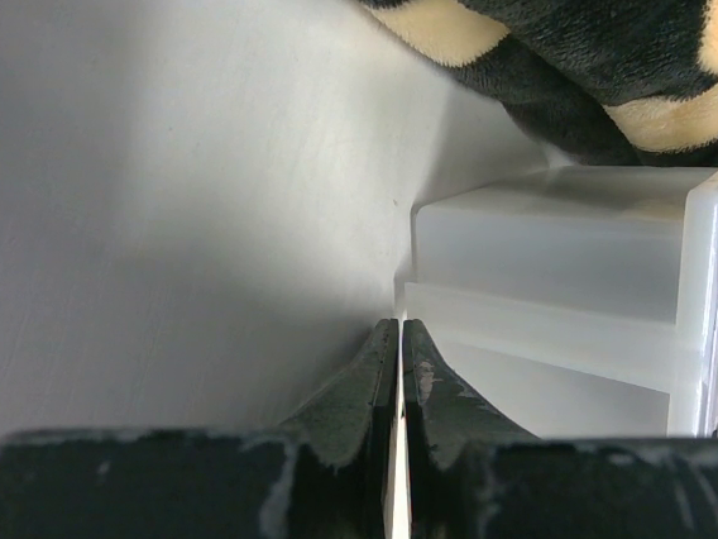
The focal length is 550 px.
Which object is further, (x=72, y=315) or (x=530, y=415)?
(x=530, y=415)

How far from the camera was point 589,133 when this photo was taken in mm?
190

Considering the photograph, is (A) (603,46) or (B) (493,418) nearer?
(B) (493,418)

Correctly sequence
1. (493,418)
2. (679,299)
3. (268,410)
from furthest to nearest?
(268,410) → (679,299) → (493,418)

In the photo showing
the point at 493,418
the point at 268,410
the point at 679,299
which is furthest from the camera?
the point at 268,410

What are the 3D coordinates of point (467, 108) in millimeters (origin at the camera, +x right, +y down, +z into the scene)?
(34, -51, 170)

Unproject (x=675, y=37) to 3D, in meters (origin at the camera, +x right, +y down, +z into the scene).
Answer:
(0.071, -0.052, 0.116)

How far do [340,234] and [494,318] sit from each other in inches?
1.72

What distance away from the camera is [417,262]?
156 millimetres

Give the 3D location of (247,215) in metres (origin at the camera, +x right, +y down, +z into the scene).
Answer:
(-0.023, -0.011, 0.115)

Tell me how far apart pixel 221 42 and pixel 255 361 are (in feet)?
0.214

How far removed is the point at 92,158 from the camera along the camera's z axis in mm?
91

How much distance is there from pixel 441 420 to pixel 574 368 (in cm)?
5.9

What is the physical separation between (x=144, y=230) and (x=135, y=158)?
0.041 ft

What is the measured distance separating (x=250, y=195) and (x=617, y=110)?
0.379 feet

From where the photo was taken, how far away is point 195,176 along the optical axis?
105mm

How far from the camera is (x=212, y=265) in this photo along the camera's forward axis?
0.111 metres

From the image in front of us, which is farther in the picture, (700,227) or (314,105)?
(314,105)

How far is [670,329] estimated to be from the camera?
0.106 metres

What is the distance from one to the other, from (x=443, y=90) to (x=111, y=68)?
9.6cm

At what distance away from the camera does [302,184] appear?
125 millimetres

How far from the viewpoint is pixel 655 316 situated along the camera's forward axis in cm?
11.0

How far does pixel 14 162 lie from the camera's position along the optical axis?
0.084m
